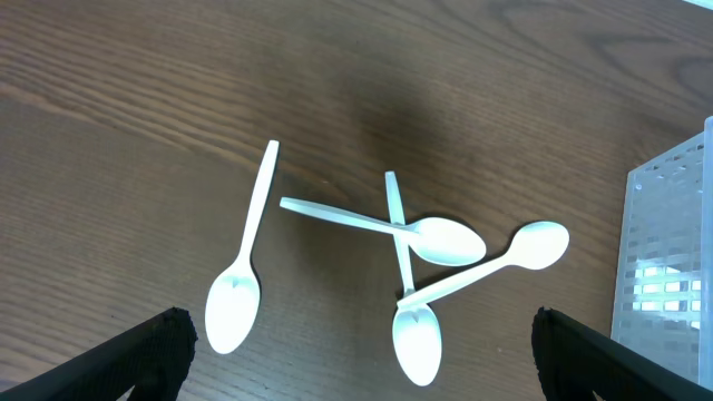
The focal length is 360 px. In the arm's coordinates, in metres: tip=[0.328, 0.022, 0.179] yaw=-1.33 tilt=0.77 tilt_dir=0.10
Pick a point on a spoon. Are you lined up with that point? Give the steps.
Spoon: at (234, 295)
Where the gripper would land if lowered vertically: (324, 320)
Error right in the image ≈ -0.067 m
Error up in the image ≈ 0.017 m
Image right, in the arm's axes = (cos(yaw), sin(yaw)) = (cos(-1.33), sin(-1.33)) = (0.238, -0.971)
Image up, in the arm's axes = (-sin(yaw), cos(yaw)) = (0.971, 0.238)
Move = error right × image right + error up × image up = -0.067 × (0.238, -0.971) + 0.017 × (0.971, 0.238) = (0.001, 0.069) m
New position = tip + move = (0.328, 0.022) + (0.001, 0.069) = (0.329, 0.091) m
Distance to move = √(0.001² + 0.069²) = 0.069 m
Lined up (within 0.02 m)? 0.069 ≥ 0.02, so no
